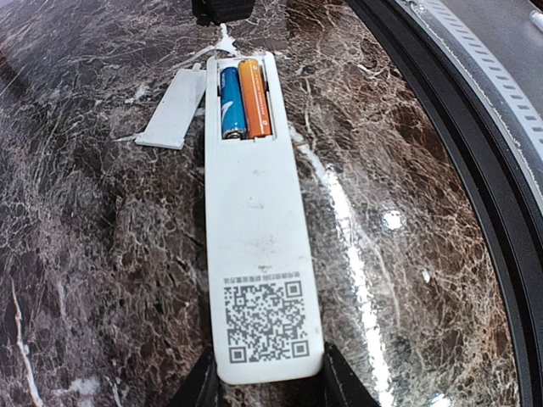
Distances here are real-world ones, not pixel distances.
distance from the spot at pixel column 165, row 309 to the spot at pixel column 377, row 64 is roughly 19.0cm
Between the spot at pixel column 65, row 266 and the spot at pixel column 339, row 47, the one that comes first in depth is the spot at pixel column 65, row 266.
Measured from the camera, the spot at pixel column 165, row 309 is 10.7cm away.
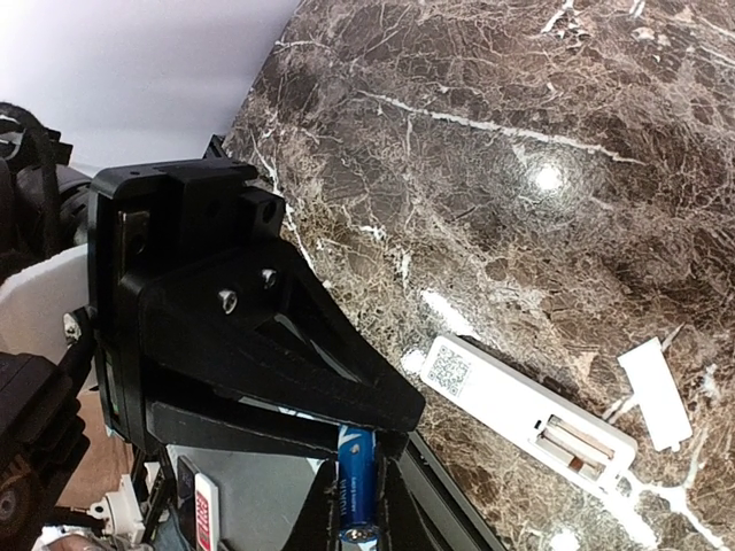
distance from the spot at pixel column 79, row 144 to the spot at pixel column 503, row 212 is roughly 62.8cm
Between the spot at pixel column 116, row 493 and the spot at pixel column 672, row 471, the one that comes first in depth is the spot at pixel column 672, row 471.
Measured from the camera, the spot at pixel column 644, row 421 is 17.1cm away.
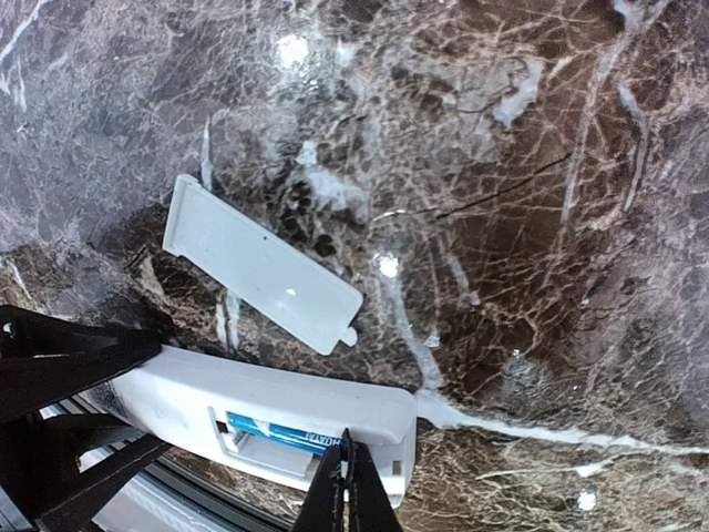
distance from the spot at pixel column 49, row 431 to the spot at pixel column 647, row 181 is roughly 22.9cm
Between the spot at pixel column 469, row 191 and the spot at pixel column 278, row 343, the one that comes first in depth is the spot at pixel column 469, row 191.
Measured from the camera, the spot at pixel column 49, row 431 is 12.6cm away.
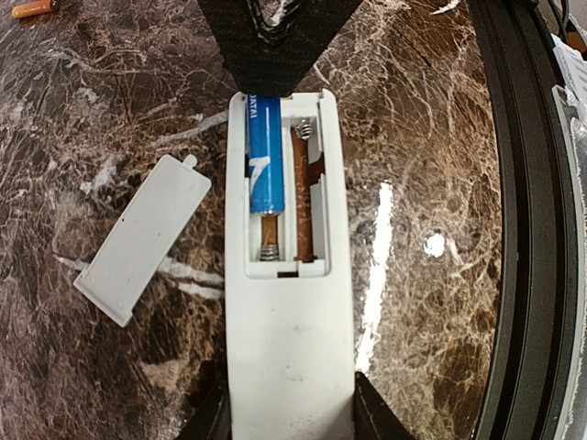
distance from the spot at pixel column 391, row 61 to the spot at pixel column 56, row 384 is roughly 20.5cm
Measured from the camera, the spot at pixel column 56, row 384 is 9.0cm away.
